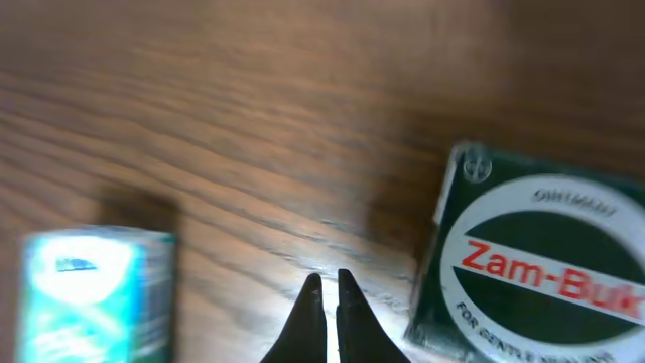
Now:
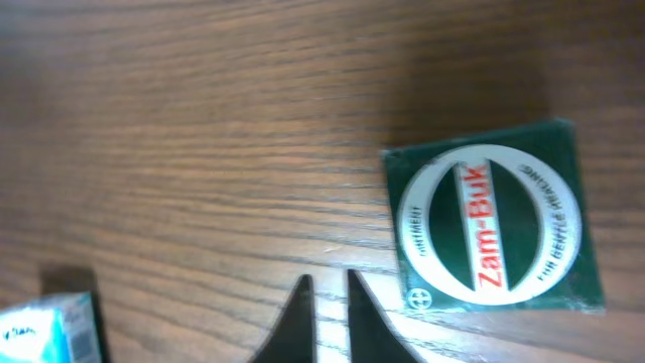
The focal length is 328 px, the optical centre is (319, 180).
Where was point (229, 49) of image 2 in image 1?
out of view
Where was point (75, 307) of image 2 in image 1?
[156, 247]
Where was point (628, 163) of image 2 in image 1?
out of view
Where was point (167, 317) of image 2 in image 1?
[283, 287]
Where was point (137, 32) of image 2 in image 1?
out of view
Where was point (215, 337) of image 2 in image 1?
hidden
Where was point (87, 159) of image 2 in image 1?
[209, 53]
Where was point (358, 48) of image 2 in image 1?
out of view
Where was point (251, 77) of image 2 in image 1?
out of view
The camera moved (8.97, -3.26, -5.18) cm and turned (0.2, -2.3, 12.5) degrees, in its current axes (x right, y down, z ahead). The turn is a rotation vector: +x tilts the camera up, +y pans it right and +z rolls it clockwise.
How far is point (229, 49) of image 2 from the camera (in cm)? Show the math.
In image 1: out of view, so can't triangulate
Estimated depth ≈ 16.6 cm
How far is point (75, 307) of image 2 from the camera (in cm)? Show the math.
In image 1: (156, 247)
Lens distortion: small
Without the rotation = (156, 247) rotated by (-0.2, 2.3, -12.5) degrees = (190, 279)
Parallax in x = 190 - 75 = 115 px
Pixels from centre = 190 - 319 = -129 px
Depth = (focal length * move right - pixels from centre * move ahead) / parallax = (328 * 8.97 - (-129) * (-5.18)) / 115 = (2942.16 - 668.22) / 115 = 2273.94 / 115 = 19.8 cm
